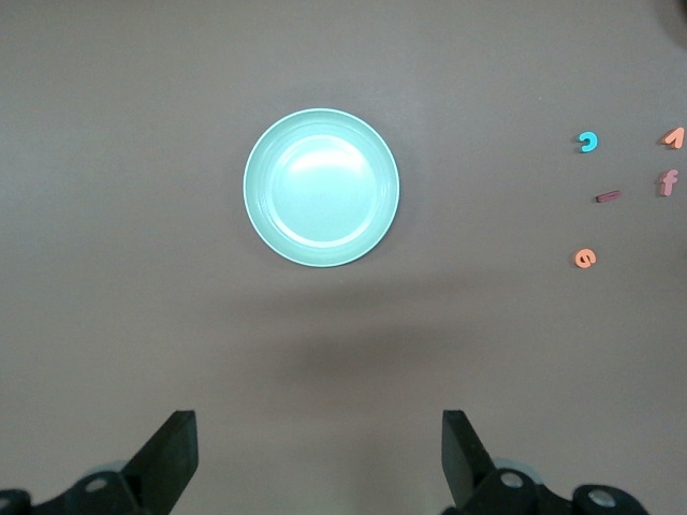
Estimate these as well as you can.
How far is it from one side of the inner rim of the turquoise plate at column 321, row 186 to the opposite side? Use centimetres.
18.4 centimetres

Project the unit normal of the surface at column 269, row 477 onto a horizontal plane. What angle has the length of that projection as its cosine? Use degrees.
90 deg

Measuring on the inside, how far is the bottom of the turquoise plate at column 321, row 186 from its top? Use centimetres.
1.9 centimetres

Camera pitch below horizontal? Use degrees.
82 deg

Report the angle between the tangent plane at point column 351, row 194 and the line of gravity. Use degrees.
88 deg

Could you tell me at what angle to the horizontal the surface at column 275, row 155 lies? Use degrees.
20 deg

